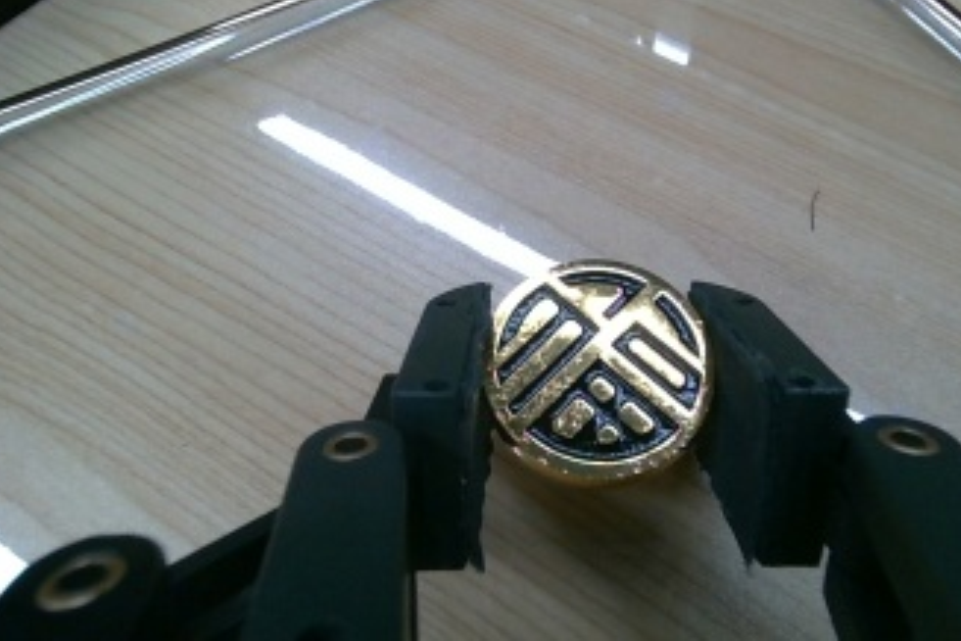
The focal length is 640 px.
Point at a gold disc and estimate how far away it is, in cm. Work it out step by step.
Pixel: (598, 383)
Opposite edges: (489, 373), (706, 373)
Size in pixels = 706 − 489 = 217 px
Real size ≈ 2.6 cm
Distance = focal length × real size / size in pixels = 640 × 2.6 / 217 = 7.7 cm
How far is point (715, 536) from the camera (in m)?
0.106
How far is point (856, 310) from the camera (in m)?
0.124
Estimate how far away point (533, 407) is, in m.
0.074
